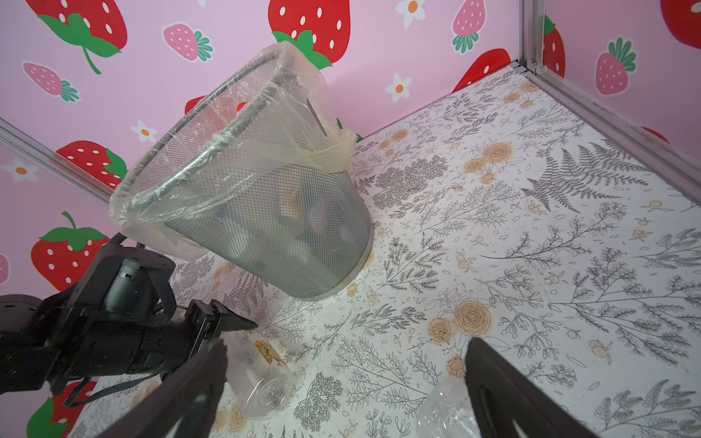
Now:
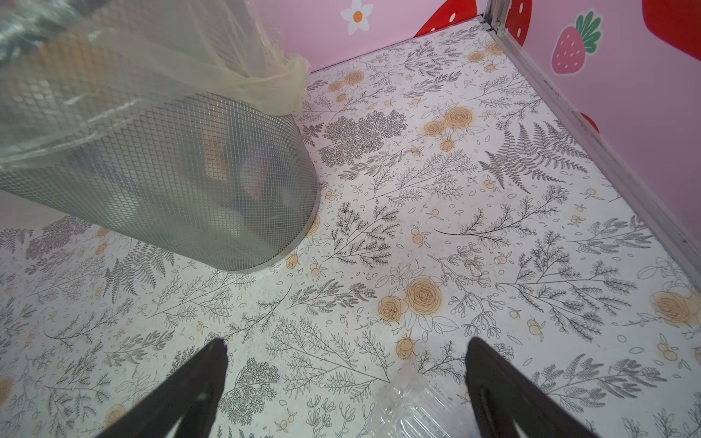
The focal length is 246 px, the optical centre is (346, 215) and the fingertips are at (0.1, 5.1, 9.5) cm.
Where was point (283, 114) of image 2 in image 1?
[339, 171]
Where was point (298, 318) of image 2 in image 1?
[357, 339]
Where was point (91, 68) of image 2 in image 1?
[235, 160]
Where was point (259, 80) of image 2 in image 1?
[320, 151]
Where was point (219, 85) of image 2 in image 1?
[296, 158]
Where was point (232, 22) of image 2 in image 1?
[303, 122]
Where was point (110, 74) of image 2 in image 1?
[243, 162]
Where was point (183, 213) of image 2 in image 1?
[273, 244]
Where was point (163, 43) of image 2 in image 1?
[268, 141]
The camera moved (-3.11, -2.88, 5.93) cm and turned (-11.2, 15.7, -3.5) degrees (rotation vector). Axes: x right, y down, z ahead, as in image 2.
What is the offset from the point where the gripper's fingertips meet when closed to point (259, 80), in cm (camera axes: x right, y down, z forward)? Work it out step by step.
Same point in image 1: (320, 151)
Lens distortion: small
With the camera's turn undone = (320, 151) rotated by (11.2, -15.7, 3.5) degrees = (249, 85)
Shift in x = 249 - 259 = -10 px
Pixels from centre = 249 - 346 = -97 px
Depth = (focal length × move right - pixels from centre × move ahead) / shift = (246 × (-3.11) - (-97) × 5.93) / (-10) = (-765.06 - (-575.21)) / (-10) = -189.85 / (-10) = 19.0 cm
Right of the camera ≈ -6.7 cm
Down from the camera ≈ -9.7 cm
Offset = (right, down, depth) - fingertips = (-6.7, -9.7, 19.0) - (0.1, 5.1, 9.5) = (-6.8, -14.8, 9.5) cm
Would the fingertips close on that exact spot? no
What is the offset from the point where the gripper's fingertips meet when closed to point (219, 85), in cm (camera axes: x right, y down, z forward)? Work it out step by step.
Same point in image 1: (296, 158)
Lens distortion: small
With the camera's turn undone = (296, 158) rotated by (11.2, -15.7, 3.5) degrees = (219, 89)
Shift in y = 89 - 85 = 4 px, too small to triangulate
Depth ≈ 16.3 cm
Right of the camera ≈ -8.4 cm
Down from the camera ≈ -8.0 cm
Offset = (right, down, depth) - fingertips = (-8.4, -8.0, 16.3) - (0.1, 5.1, 9.5) = (-8.5, -13.1, 6.8) cm
Would the fingertips close on that exact spot? no
